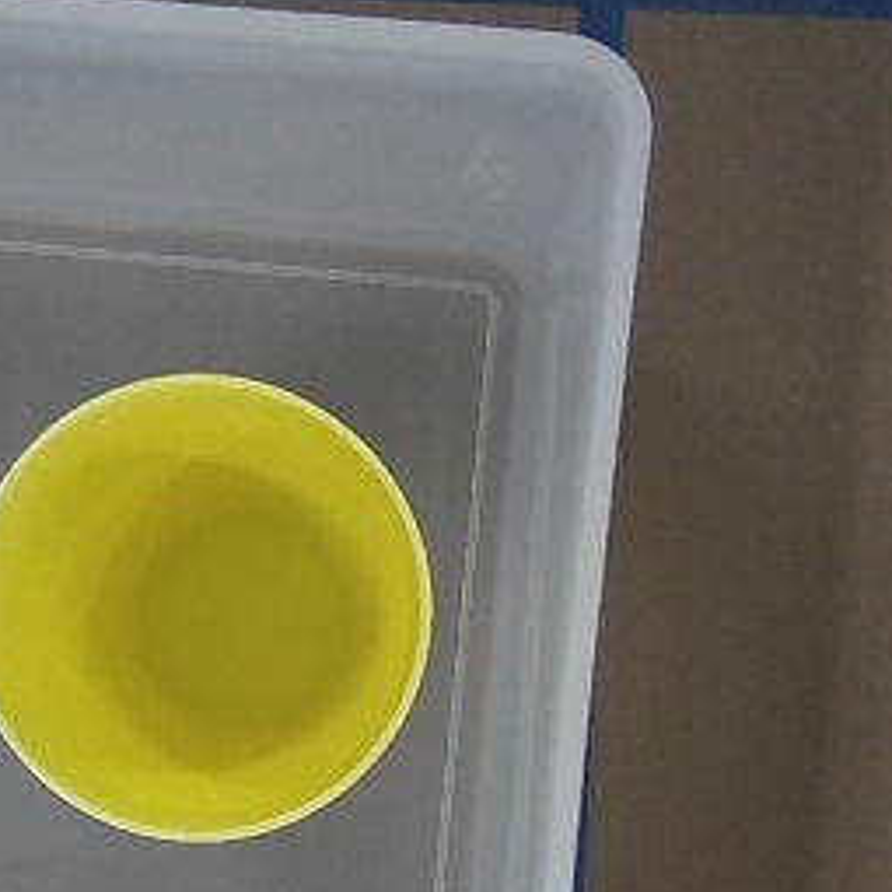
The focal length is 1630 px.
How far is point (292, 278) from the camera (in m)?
0.35
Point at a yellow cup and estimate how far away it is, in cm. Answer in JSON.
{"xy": [197, 568], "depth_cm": 34.5}
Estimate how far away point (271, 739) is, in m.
0.34
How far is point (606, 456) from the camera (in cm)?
24.8
